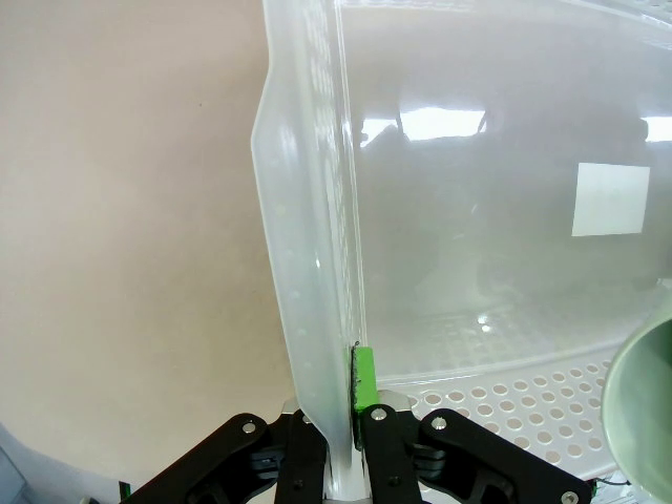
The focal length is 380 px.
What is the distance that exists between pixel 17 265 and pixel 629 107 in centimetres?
40.5

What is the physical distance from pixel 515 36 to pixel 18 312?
373mm

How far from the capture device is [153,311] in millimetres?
205

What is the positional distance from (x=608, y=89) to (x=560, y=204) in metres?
0.072

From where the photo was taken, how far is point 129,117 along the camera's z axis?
161 mm

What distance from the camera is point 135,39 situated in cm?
14.5

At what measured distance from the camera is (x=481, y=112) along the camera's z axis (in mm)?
162

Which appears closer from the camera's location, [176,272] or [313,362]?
[313,362]

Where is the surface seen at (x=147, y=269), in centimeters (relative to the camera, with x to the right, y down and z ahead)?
(-10.4, 0.6, 19.4)

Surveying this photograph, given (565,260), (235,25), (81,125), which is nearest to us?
(235,25)

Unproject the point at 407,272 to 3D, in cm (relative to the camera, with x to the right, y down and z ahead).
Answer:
(3.8, 0.8, 19.9)

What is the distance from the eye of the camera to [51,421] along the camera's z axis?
0.900ft

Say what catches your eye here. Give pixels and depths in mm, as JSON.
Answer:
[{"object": "translucent wall", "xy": [310, 263], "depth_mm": 87}]

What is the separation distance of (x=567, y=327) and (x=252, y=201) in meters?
0.200

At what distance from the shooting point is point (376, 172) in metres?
0.174

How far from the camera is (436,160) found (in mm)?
171

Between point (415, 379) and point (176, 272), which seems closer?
point (176, 272)

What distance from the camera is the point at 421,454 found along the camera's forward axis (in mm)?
91
